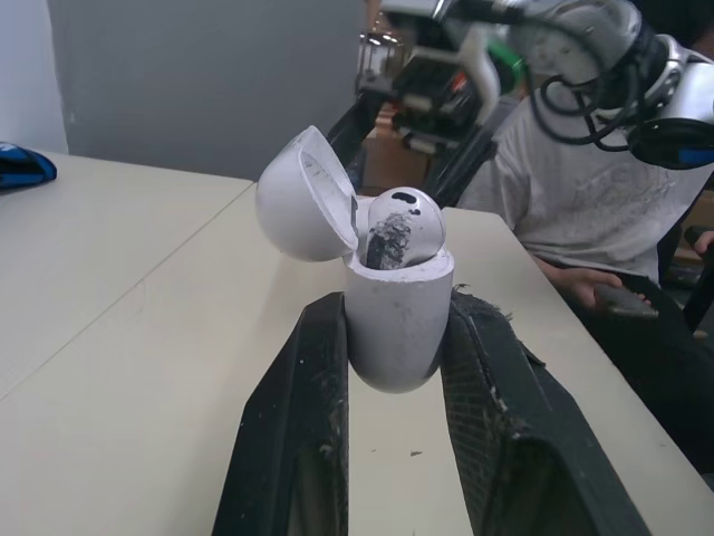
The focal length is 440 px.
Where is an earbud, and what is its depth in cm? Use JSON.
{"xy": [407, 229], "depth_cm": 7.8}
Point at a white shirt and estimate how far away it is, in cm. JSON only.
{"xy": [591, 207], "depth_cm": 93.6}
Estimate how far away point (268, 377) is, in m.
0.068
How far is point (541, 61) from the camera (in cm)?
28.1
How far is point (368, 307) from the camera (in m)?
0.078
